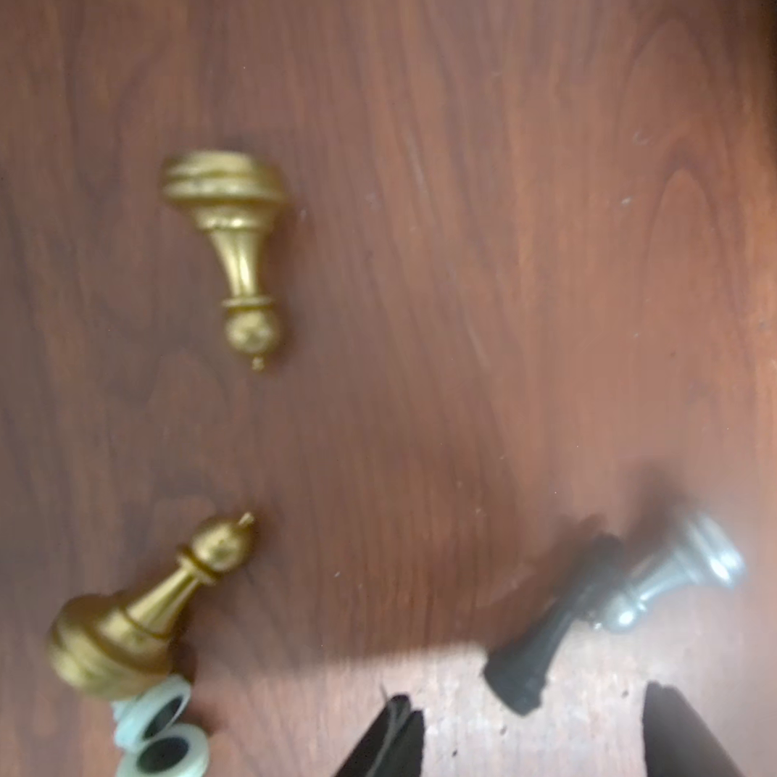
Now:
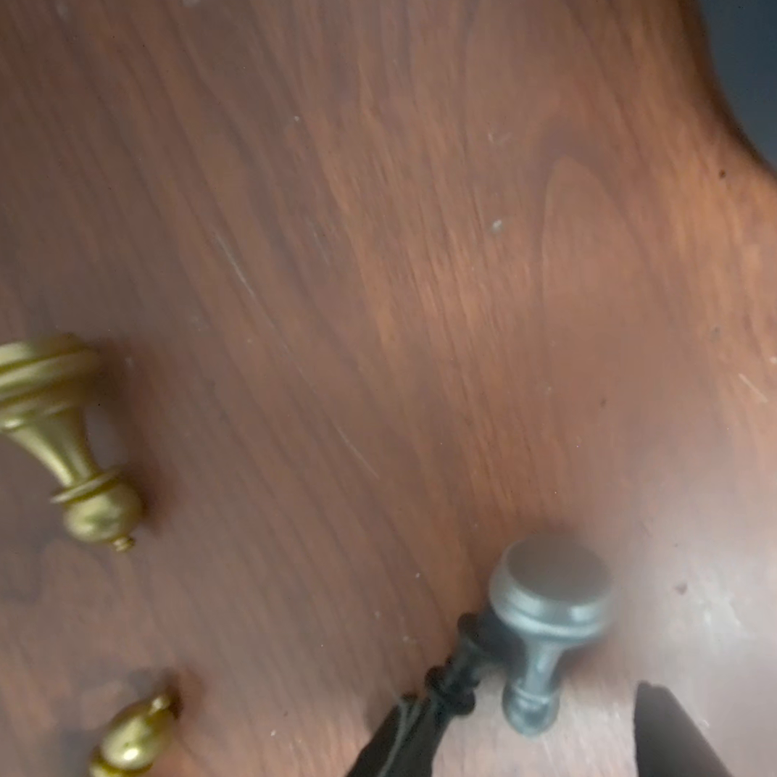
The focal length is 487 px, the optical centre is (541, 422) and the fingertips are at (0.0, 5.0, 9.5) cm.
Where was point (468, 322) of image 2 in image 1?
[588, 265]
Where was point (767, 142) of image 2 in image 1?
out of view
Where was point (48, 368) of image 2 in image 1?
[261, 186]
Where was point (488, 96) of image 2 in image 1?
[640, 108]
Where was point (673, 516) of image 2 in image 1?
[705, 455]
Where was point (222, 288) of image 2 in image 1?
[401, 181]
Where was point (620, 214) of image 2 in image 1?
[712, 220]
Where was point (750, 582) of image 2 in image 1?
[751, 521]
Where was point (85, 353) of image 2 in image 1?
[289, 188]
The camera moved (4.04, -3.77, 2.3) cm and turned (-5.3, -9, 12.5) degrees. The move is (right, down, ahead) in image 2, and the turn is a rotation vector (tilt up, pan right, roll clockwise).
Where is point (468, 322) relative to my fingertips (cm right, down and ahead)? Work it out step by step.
In image 1: (588, 265)
Lens distortion: small
With the camera's turn undone = (588, 265) rotated by (5.3, 9, -12.5) degrees = (627, 194)
Disparity in x = 627 − 468 = 159 px
Pixels from centre = 627 − 541 = 86 px
Depth = (focal length × move right − pixels from centre × move ahead) ÷ disparity = (487 × 4.04 − 86 × 2.3) ÷ 159 = (1967.48 − 197.8) ÷ 159 = 1769.68 ÷ 159 = 11.1 cm
Right of the camera ≈ -1.7 cm
Down from the camera ≈ -2.1 cm
From the fingertips = (right, down, depth) − fingertips = (-1.7, -2.1, 11.1) − (0.0, 5.0, 9.5) = (-1.7, -7.1, 1.6) cm
Is that point where the fingertips would close? no
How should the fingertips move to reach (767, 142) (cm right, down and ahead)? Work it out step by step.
In image 1: out of view, so can't triangulate
Depth ≈ 9.3 cm
Right of the camera ≈ 4.3 cm
Down from the camera ≈ -5.0 cm
From the fingertips = (right, down, depth) − fingertips = (4.3, -5.0, 9.3) − (0.0, 5.0, 9.5) = (4.3, -10.0, -0.2) cm
Is that point where the fingertips would close? no
